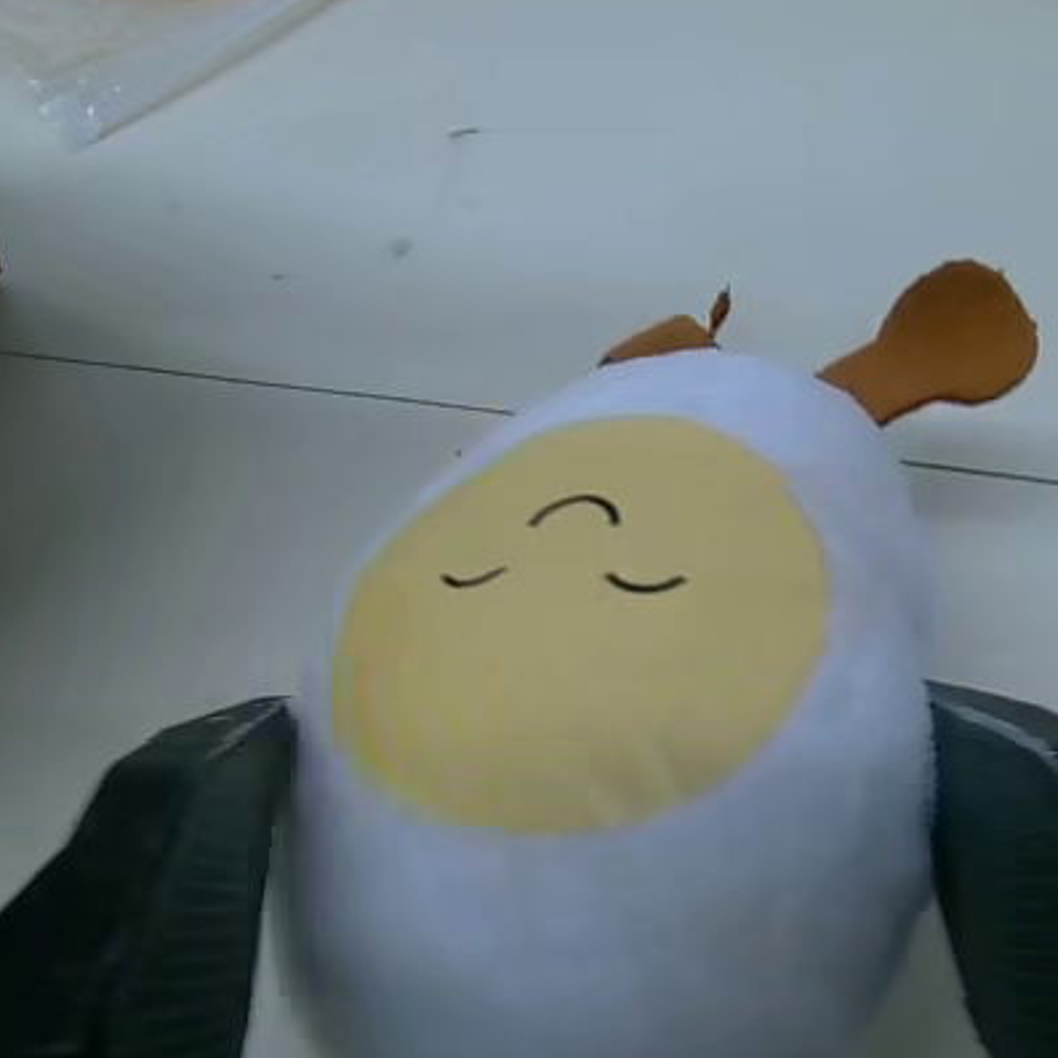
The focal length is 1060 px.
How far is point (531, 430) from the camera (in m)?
0.12
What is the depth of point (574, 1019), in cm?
7.5
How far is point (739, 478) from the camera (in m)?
0.10
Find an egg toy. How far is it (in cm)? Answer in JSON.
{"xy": [611, 747], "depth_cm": 8.0}
